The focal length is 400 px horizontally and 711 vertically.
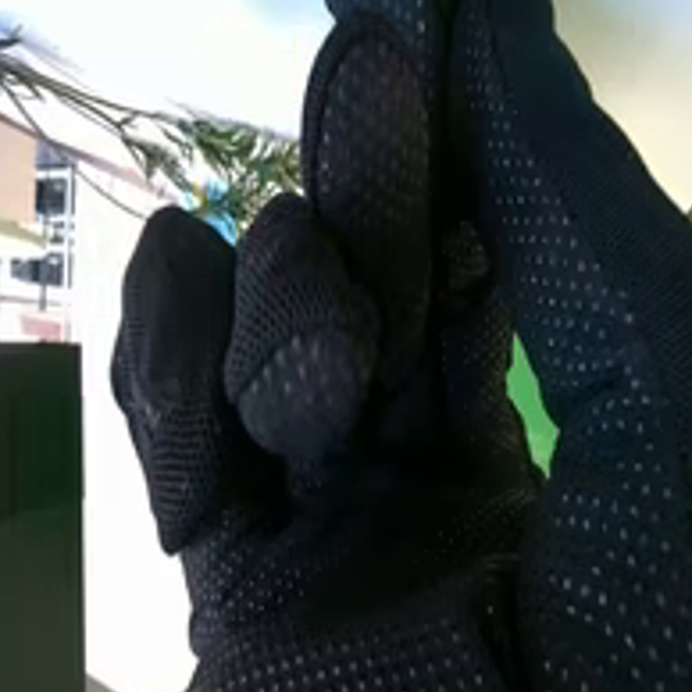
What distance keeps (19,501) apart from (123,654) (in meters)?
2.99

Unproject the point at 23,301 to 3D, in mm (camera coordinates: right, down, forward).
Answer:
(-3439, -270, 4316)

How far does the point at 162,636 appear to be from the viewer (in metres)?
3.04

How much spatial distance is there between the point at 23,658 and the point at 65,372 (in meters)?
0.26

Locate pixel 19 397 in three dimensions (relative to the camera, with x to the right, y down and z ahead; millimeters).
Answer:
(-516, 46, 642)

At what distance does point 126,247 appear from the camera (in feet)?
10.01

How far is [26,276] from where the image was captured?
430.8cm

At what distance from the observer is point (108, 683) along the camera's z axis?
3.14m

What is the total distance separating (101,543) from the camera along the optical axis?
3.14 meters

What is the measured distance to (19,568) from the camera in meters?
0.64

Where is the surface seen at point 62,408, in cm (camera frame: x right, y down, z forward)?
(-48.4, 6.0, 69.3)

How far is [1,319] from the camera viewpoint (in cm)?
441.1

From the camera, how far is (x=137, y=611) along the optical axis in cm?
307.8

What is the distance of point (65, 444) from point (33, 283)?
4.58 meters

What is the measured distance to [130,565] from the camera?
10.132ft
